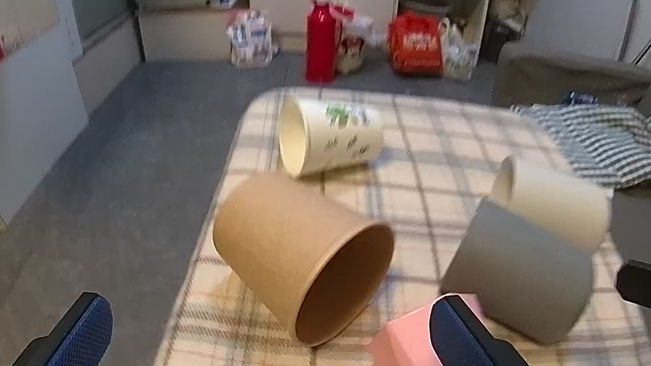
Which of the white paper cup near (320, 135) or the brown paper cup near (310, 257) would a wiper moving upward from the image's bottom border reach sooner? the brown paper cup
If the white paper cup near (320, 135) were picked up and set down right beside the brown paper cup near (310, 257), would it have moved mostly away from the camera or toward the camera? toward the camera
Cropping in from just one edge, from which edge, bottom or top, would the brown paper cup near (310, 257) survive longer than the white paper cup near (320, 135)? top
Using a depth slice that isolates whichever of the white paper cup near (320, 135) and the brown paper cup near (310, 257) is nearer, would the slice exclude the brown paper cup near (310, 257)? no
